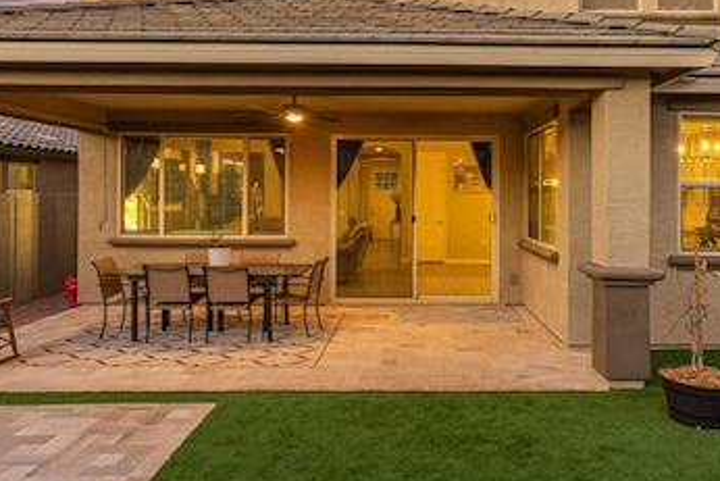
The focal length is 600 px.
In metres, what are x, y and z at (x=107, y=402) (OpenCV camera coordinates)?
(-2.14, 1.36, 5.51)

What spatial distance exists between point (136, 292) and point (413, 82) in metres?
4.38

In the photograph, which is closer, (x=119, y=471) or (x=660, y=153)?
(x=119, y=471)

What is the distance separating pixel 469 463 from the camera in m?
4.11

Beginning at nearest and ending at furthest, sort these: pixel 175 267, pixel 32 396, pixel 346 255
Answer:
pixel 32 396, pixel 175 267, pixel 346 255

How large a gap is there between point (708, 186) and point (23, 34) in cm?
722

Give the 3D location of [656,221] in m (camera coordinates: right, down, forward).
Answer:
(3.46, -0.22, 6.67)

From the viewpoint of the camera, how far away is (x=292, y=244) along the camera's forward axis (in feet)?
31.8

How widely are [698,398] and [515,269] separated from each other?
503 centimetres

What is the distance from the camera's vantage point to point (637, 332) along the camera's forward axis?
5.39 meters

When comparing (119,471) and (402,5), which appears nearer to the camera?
(119,471)

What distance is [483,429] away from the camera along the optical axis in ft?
15.4

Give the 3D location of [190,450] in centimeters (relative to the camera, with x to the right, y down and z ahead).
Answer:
(-116, 144, 444)

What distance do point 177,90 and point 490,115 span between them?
206 inches

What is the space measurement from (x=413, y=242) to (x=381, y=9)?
165 inches

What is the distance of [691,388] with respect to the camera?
14.7 ft

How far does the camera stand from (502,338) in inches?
294

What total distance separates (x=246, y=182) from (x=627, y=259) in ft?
20.6

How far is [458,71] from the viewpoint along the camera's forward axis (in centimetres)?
532

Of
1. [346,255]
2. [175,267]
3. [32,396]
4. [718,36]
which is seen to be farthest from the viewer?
[346,255]

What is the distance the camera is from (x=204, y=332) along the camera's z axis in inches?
316

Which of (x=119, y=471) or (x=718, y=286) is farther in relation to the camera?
(x=718, y=286)

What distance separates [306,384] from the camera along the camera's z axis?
19.2 feet
